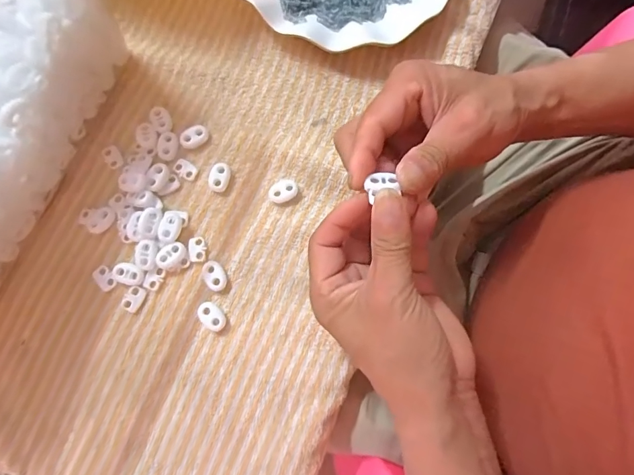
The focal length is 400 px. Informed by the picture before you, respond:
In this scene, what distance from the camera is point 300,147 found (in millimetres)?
306

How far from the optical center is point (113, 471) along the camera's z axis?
0.27 metres

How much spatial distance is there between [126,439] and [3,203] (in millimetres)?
174

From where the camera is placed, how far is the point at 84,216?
298mm

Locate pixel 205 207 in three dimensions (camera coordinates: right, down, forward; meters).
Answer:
(-0.086, -0.023, 0.304)

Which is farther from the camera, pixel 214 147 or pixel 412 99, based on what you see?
pixel 214 147

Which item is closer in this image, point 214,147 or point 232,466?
point 232,466

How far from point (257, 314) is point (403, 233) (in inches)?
5.08

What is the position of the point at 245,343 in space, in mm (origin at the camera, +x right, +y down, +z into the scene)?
(-51, 76, 283)

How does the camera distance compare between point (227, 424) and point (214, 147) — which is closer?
point (227, 424)

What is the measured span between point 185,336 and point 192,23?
0.26 meters

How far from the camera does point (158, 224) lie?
28.7 centimetres

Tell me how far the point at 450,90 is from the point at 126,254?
24.8cm

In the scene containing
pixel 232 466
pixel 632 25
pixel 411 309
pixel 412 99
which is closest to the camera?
pixel 411 309

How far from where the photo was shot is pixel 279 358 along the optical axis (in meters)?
0.28

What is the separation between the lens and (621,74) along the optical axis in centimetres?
26.7

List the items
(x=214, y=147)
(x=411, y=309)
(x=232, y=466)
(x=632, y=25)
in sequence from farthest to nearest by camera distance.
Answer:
(x=632, y=25) > (x=214, y=147) > (x=232, y=466) > (x=411, y=309)

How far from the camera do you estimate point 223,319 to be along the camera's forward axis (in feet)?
0.93

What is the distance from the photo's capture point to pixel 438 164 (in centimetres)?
23.0

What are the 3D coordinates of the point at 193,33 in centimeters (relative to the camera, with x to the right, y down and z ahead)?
(-10.3, -17.0, 33.1)

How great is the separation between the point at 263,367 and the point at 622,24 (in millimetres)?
441

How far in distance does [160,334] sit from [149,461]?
8.4cm

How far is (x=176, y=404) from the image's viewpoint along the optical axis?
278 millimetres
